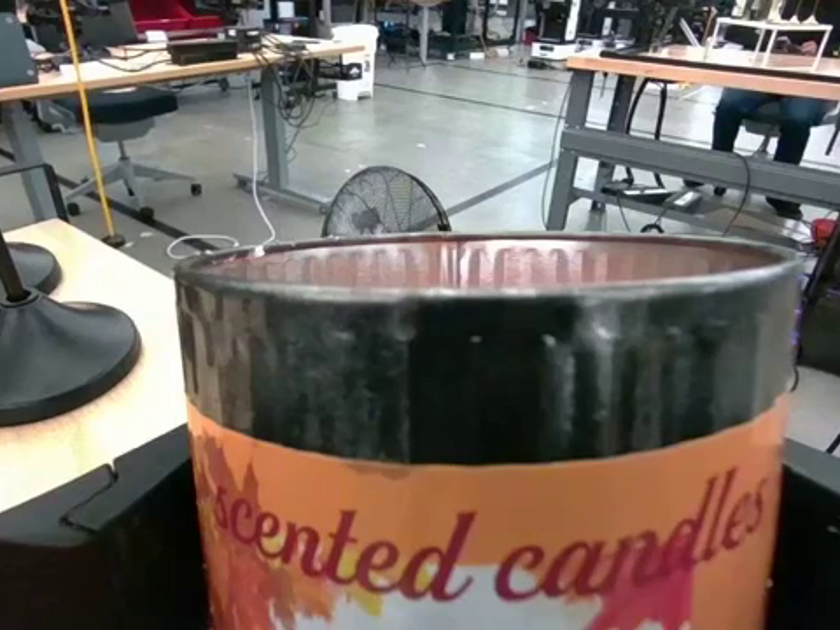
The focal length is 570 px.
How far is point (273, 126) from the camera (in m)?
2.876
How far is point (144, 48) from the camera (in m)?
2.535
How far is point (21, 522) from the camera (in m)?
0.060
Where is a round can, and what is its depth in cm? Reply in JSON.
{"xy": [487, 408], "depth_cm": 5.1}
